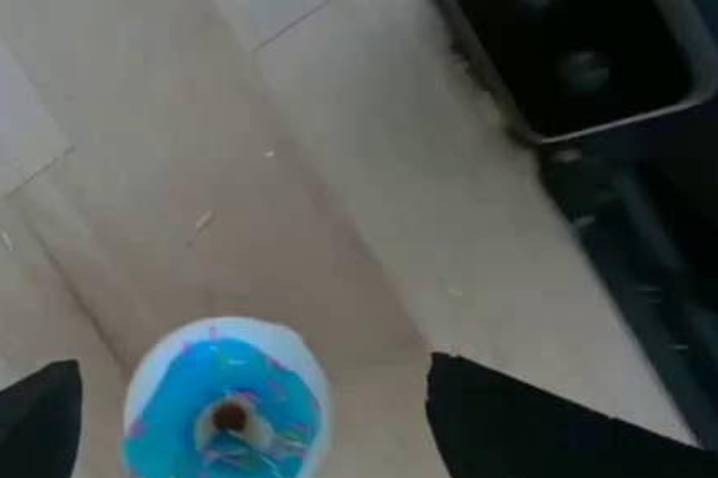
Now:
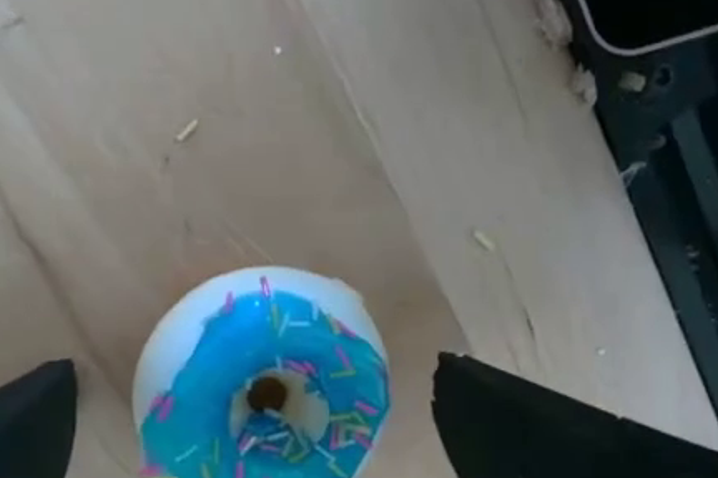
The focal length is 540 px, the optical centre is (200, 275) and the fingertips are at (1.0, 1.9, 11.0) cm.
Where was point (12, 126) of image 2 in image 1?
[71, 224]
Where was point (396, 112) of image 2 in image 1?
[371, 192]
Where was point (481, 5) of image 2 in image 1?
[430, 108]
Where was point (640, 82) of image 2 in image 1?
[575, 152]
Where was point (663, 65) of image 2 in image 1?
[592, 141]
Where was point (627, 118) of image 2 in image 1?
[569, 181]
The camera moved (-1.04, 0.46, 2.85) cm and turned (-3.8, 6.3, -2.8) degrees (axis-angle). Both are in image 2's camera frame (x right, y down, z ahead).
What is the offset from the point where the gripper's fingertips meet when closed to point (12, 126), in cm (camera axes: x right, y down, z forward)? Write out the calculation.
Same point in image 1: (71, 224)
Lens distortion: small
Corrected for the turn = (71, 224) rotated by (3.8, -6.3, 2.8) degrees = (8, 177)
Parallax in y = 177 - 126 = 51 px
Pixels from centre = 177 - 275 = -98 px
Depth = (focal length * move down - pixels from centre * move ahead) / parallax = (540 * 0.46 - (-98) * 2.85) / 51 = (248.4 - (-279.3)) / 51 = 527.7 / 51 = 10.3 cm
Right of the camera = (x - centre x) * depth / focal length = (12 - 200) * 10.3 / 540 = -3.6 cm
Down from the camera = (y - centre y) * depth / focal length = (126 - 275) * 10.3 / 540 = -2.8 cm
From the fingertips = (right, down, depth) - fingertips = (-3.6, -2.8, 10.3) - (1.0, 1.9, 11.0) = (-4.6, -4.7, -0.7) cm
Is that point where the fingertips would close? no
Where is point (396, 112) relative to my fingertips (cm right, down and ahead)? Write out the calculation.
Same point in image 1: (371, 192)
Lens distortion: small
Corrected for the turn = (371, 192) rotated by (3.8, -6.3, 2.8) degrees = (314, 165)
Parallax in x = 314 - 396 = -82 px
Pixels from centre = 314 - 200 = 114 px
Depth = (focal length * move right - pixels from centre * move ahead) / parallax = (540 * (-1.04) - 114 * 2.85) / (-82) = (-561.6 - 324.9) / (-82) = -886.5 / (-82) = 10.8 cm
Right of the camera = (x - centre x) * depth / focal length = (396 - 200) * 10.8 / 540 = 3.9 cm
Down from the camera = (y - centre y) * depth / focal length = (112 - 275) * 10.8 / 540 = -3.3 cm
From the fingertips = (right, down, depth) - fingertips = (3.9, -3.3, 10.8) - (1.0, 1.9, 11.0) = (2.9, -5.2, -0.2) cm
Is that point where the fingertips would close? no
